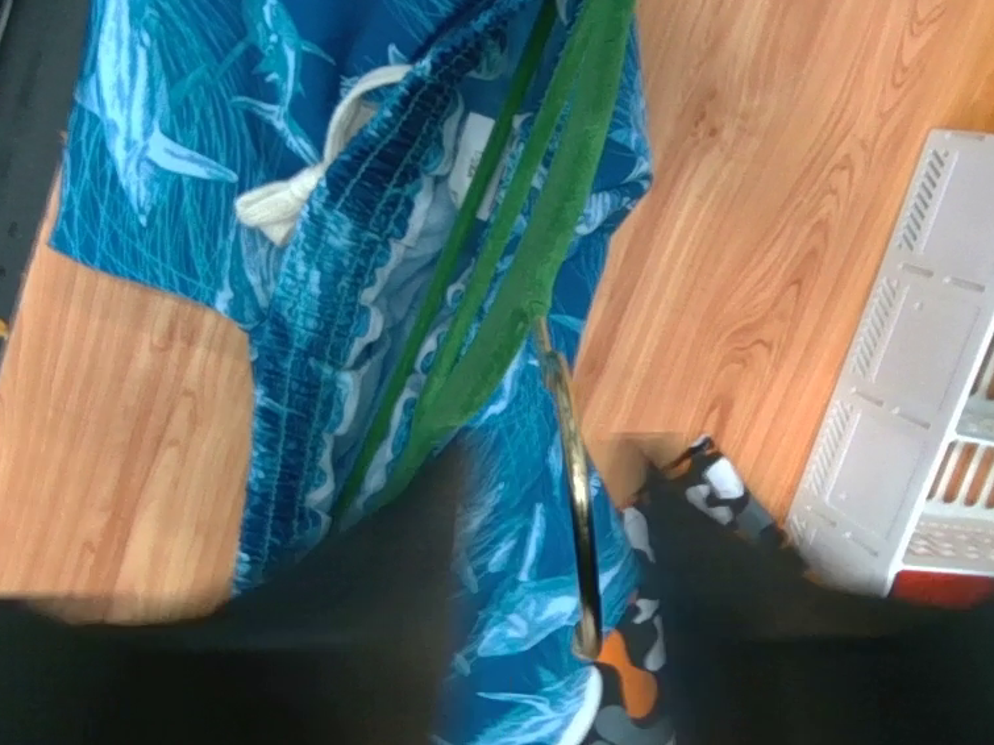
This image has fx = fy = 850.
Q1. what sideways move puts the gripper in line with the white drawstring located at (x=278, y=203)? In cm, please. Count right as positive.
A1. -10.6

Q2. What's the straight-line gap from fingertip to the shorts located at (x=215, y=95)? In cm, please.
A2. 23.9

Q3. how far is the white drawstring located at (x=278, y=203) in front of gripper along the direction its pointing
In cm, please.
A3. 17.1

